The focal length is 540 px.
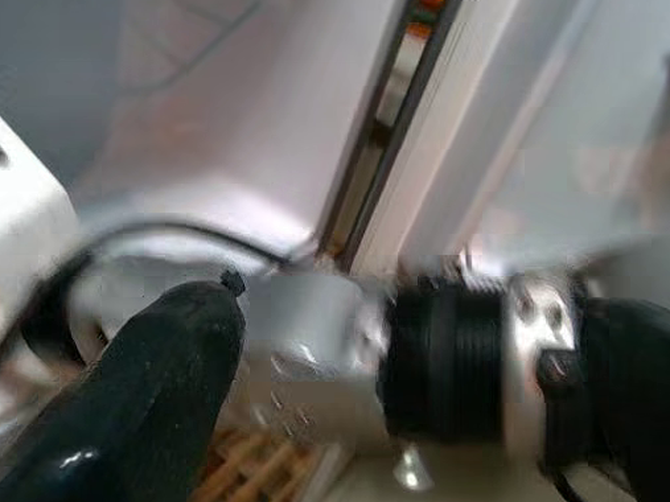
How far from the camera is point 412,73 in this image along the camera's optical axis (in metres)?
0.39

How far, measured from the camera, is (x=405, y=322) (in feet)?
0.55

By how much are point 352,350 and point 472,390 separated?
38 millimetres

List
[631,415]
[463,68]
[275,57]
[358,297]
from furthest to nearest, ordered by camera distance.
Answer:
[275,57], [463,68], [358,297], [631,415]

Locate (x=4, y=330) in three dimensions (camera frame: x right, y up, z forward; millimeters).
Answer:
(-119, -29, 199)

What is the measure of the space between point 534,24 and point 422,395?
306mm

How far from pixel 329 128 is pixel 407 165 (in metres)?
0.07

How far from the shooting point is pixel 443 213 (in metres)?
0.42

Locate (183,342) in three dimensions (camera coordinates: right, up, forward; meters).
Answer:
(-0.021, -0.013, 0.075)

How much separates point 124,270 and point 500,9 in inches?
11.23

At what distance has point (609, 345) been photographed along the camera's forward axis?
88mm

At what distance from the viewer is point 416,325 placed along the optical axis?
16.4cm

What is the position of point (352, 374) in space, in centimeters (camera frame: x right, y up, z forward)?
(0.5, -3.8, 16.4)

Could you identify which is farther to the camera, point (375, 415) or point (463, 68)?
point (463, 68)

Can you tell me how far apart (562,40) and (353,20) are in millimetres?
153

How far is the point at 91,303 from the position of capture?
7.47 inches

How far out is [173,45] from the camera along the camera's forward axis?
1.581ft

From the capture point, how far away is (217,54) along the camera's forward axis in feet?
1.53

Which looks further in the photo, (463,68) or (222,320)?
(463,68)

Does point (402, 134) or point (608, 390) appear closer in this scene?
point (608, 390)

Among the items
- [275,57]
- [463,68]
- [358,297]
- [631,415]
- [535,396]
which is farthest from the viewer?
[275,57]

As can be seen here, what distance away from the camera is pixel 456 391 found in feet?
0.51

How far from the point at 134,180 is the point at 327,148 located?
164 mm
